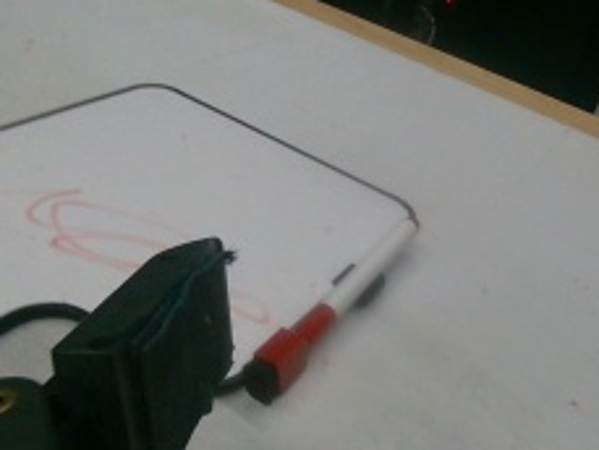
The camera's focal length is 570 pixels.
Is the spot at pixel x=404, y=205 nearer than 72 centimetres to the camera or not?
Yes.

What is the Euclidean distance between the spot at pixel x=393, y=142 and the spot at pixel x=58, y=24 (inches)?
10.4 inches.

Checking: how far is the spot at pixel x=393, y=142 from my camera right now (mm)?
368 millimetres.

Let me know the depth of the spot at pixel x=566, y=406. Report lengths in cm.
21.1 centimetres.

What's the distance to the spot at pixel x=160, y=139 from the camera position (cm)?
33.4 centimetres.

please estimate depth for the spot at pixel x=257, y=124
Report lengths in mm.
368 millimetres.

